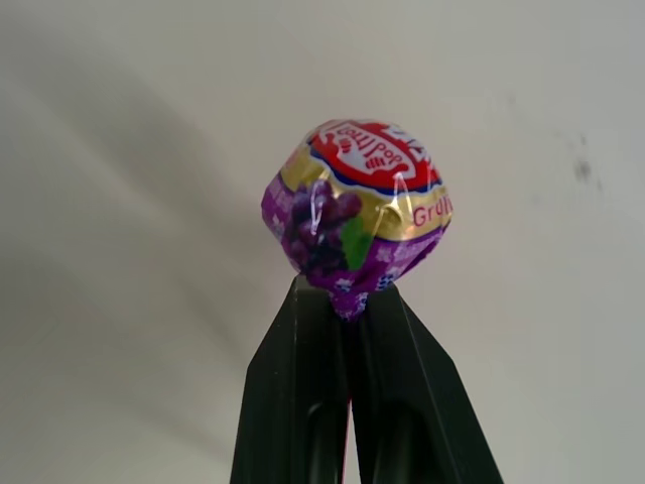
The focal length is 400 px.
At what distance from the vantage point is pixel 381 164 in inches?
2.52

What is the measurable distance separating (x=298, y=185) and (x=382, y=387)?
3.5 centimetres

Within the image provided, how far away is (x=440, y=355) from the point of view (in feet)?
0.23

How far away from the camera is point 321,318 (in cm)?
7.2

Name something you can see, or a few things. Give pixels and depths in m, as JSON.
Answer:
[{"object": "purple lollipop", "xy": [355, 206], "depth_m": 0.062}]

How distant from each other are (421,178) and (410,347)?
0.03 metres

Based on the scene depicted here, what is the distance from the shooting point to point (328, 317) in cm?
7.3

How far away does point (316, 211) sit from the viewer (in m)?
0.06

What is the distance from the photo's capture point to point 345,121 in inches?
2.92

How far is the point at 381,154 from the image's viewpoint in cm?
6.5

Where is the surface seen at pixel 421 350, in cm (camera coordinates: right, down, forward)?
(1.8, 1.8, 6.7)

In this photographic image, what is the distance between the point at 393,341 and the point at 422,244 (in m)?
0.02

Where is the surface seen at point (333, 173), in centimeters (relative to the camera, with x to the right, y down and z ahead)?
(0.3, -1.1, 6.4)

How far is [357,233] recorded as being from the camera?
6.2 cm
